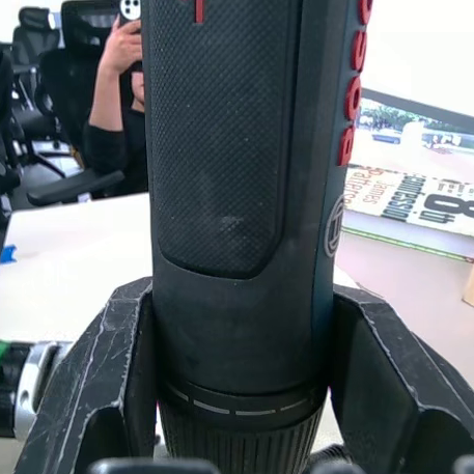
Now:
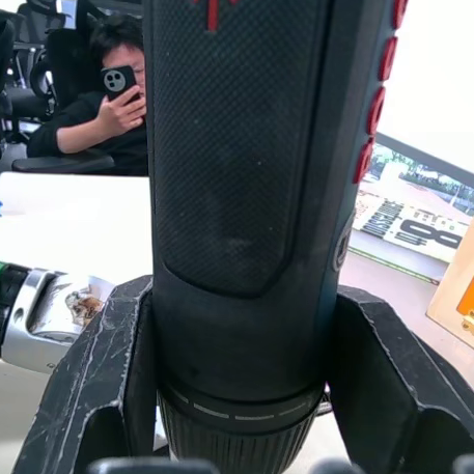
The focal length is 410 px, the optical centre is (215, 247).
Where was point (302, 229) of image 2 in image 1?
on the gripper
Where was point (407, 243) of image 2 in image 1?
[433, 222]
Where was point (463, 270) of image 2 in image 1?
out of view
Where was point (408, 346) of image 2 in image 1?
on the gripper
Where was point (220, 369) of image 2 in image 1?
on the gripper
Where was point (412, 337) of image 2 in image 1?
on the gripper
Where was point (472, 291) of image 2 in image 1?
out of view
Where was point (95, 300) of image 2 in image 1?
hidden
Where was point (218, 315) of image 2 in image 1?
on the gripper
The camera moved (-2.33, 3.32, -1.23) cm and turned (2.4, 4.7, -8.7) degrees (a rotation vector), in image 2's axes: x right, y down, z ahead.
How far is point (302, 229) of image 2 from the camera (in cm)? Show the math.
Match in image 1: it moves with the camera, so can't triangulate
Estimated depth: about 6.0 cm
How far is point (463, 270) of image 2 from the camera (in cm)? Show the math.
Match in image 1: out of view, so can't triangulate
Estimated depth: about 41.2 cm
